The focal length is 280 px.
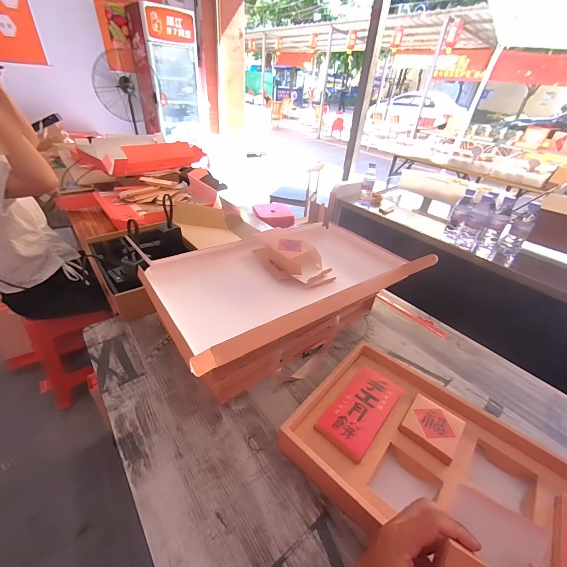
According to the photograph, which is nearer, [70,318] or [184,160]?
[70,318]

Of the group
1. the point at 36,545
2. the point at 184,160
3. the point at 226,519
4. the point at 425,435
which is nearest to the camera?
the point at 226,519

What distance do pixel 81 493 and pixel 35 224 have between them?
977 millimetres

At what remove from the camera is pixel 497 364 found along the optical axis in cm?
68.0

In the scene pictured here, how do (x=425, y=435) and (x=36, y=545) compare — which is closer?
(x=425, y=435)

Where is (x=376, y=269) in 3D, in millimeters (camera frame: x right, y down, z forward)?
(230, -34, 708)

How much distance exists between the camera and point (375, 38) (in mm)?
2058

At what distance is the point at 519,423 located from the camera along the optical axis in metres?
0.57

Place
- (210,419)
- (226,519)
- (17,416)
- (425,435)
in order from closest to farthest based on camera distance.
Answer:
(226,519)
(425,435)
(210,419)
(17,416)

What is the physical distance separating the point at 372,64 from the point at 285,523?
2.70 m

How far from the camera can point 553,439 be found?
53.8cm

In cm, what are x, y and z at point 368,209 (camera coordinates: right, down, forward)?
(40.0, -34.7, 133.1)

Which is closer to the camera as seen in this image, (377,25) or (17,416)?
(17,416)

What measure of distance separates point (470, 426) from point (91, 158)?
187.3 cm

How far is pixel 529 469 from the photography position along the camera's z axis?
465 mm

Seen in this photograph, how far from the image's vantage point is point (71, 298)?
1101mm

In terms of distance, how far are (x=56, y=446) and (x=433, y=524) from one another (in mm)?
1411

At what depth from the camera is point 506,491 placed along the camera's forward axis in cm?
47.0

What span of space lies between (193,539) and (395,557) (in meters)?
0.27

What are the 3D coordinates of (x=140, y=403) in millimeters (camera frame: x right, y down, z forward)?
(-270, 228, 540)

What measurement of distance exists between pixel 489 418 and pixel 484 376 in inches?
7.08

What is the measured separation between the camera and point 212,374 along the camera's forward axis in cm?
48.6

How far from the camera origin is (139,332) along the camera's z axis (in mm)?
691
